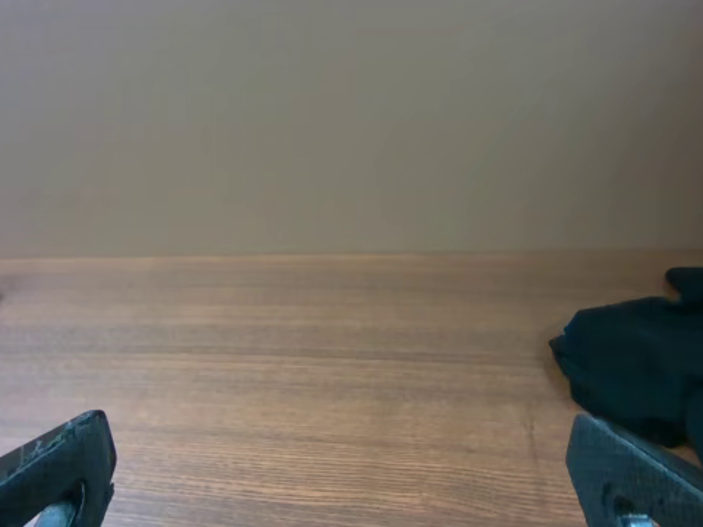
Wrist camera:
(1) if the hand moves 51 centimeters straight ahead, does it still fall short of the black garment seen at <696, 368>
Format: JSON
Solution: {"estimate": false}
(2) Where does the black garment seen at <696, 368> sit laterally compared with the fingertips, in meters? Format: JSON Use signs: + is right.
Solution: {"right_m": 0.254}
